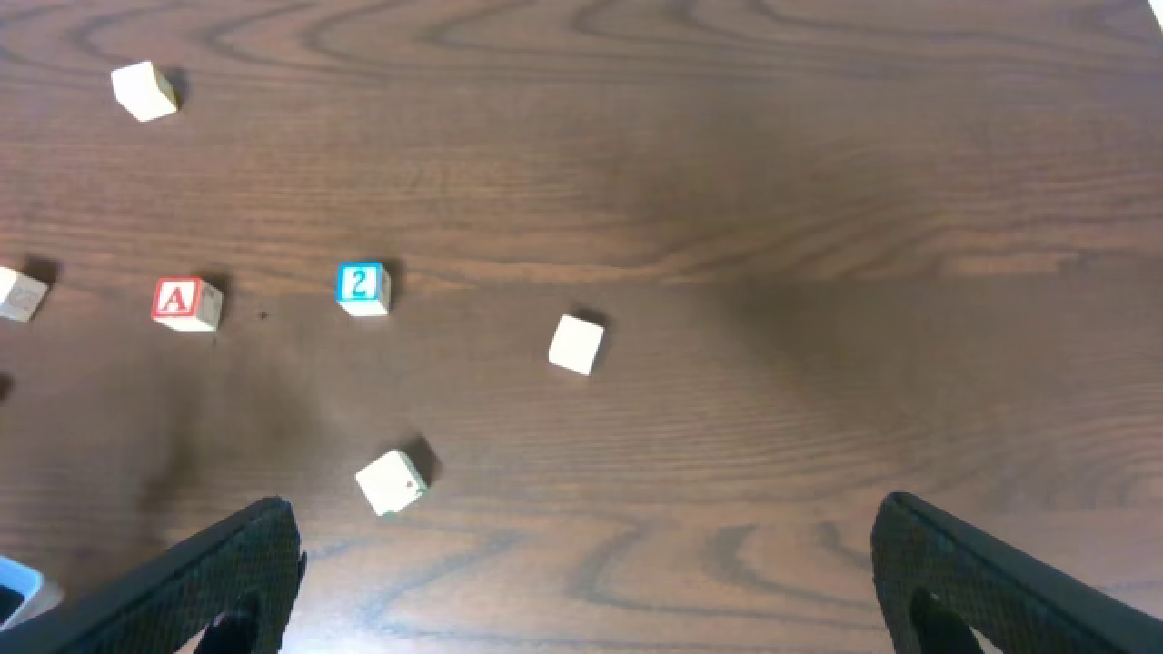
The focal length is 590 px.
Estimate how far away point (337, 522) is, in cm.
39.6
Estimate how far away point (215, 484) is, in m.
0.40
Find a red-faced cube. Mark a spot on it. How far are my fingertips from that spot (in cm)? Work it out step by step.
Where the fingertips would meet: at (574, 540), depth ≈ 9.5 cm
Red-faced cube: at (188, 300), depth ≈ 41.0 cm
Forward = object depth - fingertip depth = 41.0 - 9.5 = 31.5 cm
Right of the fingertips ≈ -27.2 cm
Down from the fingertips ≈ -5.1 cm
Distance = sqrt(forward^2 + right^2 + down^2) = sqrt(31.5^2 + (-27.2)^2 + (-5.1)^2) = 41.9 cm
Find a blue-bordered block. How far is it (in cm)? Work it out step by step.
Location: (360, 282)
Edge pixels: (363, 262), (363, 315)
Size in the image = 315 - 262 = 53 px
True size ≈ 3.8 cm
Distance = focal length * true size / size in the image = 590 * 3.8 / 53 = 42.3 cm
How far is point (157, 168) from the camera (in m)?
0.48
